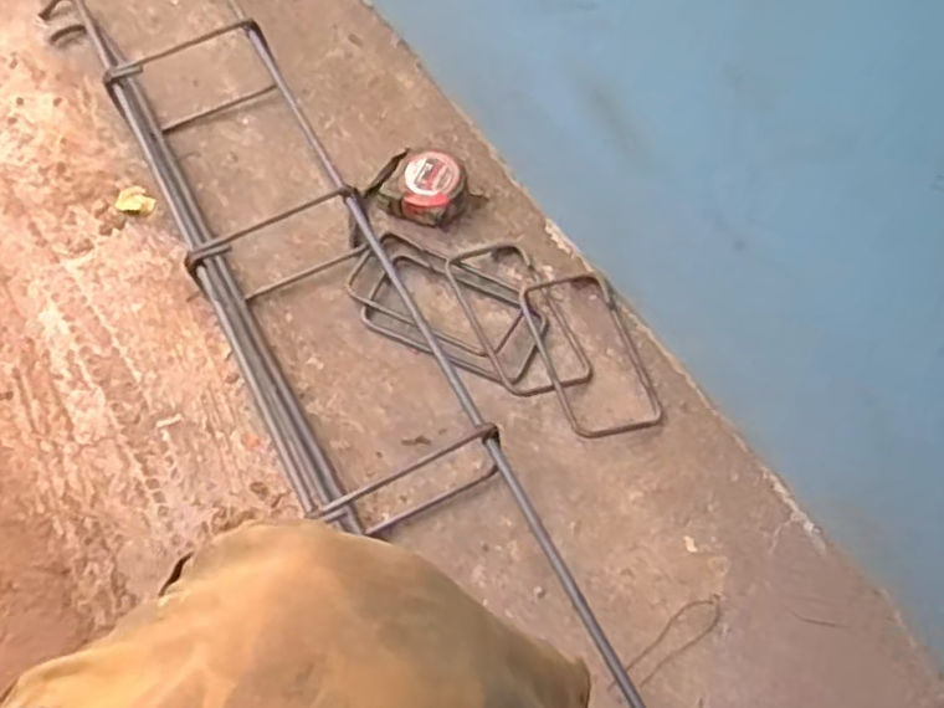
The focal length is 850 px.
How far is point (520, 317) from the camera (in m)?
0.709
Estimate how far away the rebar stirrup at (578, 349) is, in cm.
70.2
